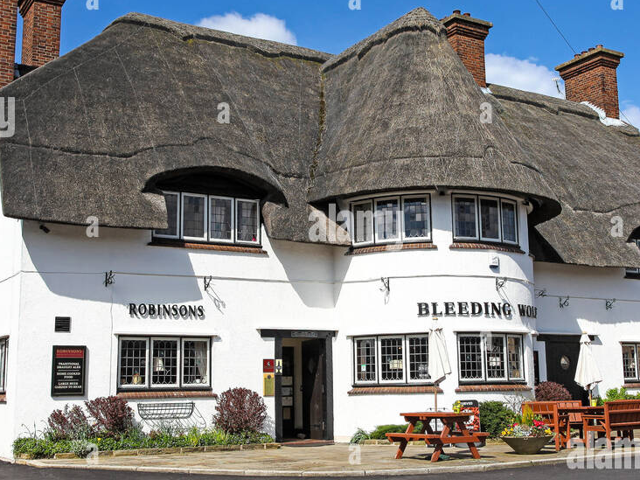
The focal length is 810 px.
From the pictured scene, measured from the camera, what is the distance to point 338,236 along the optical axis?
18.9 m

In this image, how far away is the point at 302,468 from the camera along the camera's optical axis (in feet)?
42.3

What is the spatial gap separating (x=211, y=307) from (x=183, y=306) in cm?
63

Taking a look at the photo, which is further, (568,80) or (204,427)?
(568,80)

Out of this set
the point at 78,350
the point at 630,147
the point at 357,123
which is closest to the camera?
the point at 78,350

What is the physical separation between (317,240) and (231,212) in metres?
2.06

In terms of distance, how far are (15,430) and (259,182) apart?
7120 millimetres

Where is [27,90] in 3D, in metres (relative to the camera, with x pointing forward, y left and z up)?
(17.38, 6.13, 3.13)

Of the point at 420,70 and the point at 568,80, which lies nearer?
the point at 420,70

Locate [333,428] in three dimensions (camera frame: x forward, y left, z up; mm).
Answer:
(18720, -320, -4409)

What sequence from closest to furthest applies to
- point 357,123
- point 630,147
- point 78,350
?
point 78,350
point 357,123
point 630,147

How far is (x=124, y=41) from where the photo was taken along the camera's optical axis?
797 inches

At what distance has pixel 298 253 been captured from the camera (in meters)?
19.0

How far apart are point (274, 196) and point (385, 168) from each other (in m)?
2.62

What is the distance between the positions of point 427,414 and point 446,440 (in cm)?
58

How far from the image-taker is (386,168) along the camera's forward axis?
59.4 ft

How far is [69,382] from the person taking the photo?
1605cm

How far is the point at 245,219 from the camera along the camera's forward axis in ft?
61.1

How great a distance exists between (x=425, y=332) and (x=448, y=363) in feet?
6.28

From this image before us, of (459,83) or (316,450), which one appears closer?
(316,450)

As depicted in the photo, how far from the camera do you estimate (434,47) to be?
20763 millimetres

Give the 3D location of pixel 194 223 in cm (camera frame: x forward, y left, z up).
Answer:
(1802, 276, 36)

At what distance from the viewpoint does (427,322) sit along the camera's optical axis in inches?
699
